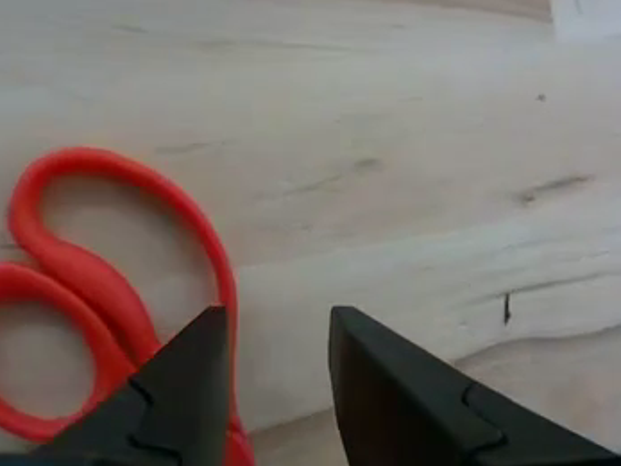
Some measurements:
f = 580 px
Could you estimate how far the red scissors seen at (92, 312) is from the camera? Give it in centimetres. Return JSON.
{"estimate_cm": 10.9}
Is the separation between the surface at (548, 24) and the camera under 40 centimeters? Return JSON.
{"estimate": true}
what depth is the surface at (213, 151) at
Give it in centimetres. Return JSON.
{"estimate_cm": 12.3}
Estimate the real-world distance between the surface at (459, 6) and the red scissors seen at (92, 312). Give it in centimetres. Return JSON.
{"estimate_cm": 11.3}
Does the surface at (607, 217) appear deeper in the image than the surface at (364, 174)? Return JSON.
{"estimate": true}
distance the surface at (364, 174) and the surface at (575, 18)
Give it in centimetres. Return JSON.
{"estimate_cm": 7.5}
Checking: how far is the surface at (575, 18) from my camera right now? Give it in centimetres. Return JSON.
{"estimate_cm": 16.0}
